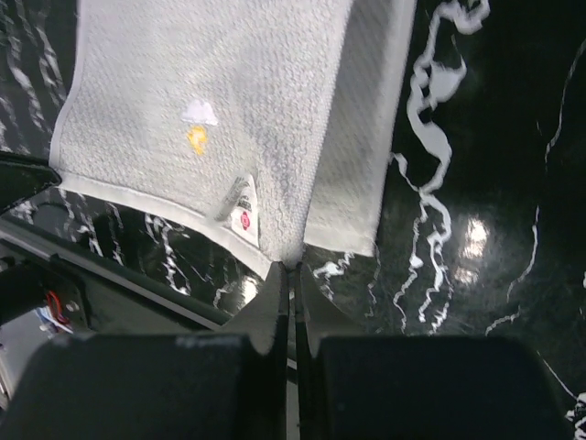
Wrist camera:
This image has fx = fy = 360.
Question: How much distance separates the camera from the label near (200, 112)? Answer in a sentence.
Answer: Along the camera's viewing axis, the label near (200, 112) is 221 mm out.

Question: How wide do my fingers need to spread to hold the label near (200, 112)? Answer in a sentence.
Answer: The real width of the label near (200, 112) is roughly 14 mm.

